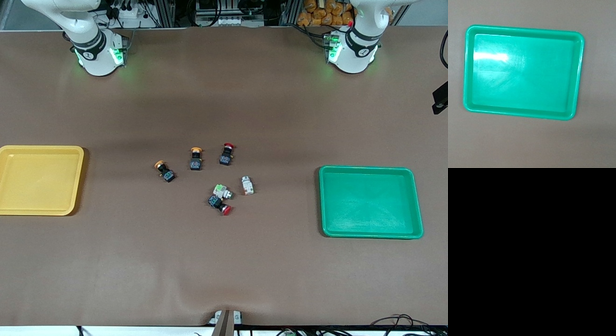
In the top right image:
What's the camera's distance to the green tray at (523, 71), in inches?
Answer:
It's 24.1 in away.
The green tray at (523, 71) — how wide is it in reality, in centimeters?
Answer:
Close to 34.0 cm.
